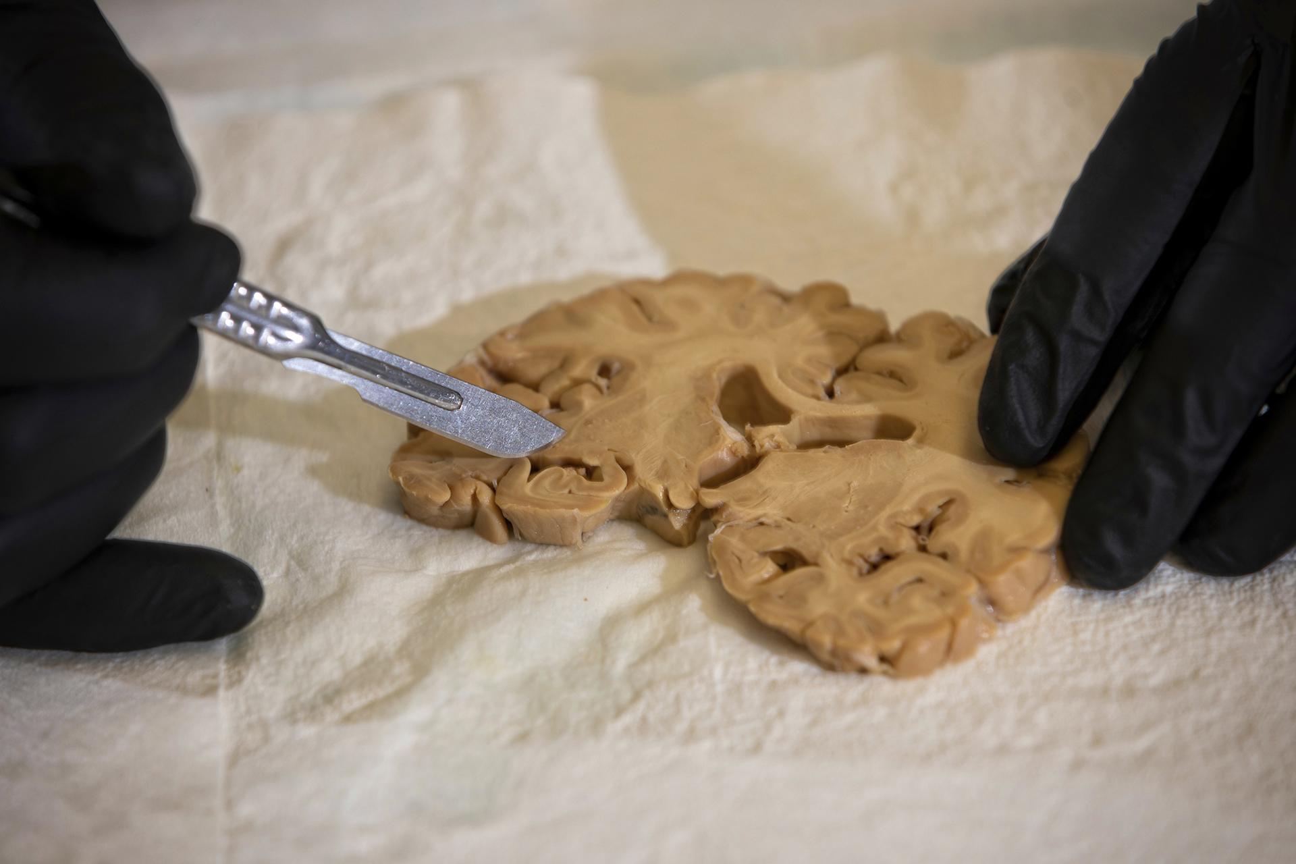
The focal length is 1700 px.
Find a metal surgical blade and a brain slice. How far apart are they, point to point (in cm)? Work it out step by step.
Metal surgical blade: pixel (380, 373), depth ≈ 29.8 cm
Brain slice: pixel (770, 459), depth ≈ 30.6 cm
Offset in the image plane ≈ 7.1 cm
Depth offset = 30.6 - 29.8 = 0.8 cm
Straight-line distance = √(offset in the image plane² + depth offset²) = √(7.1² + 0.8²) = 7.1 cm
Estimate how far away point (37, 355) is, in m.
0.26
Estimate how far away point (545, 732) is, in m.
0.28
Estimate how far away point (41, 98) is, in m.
0.27
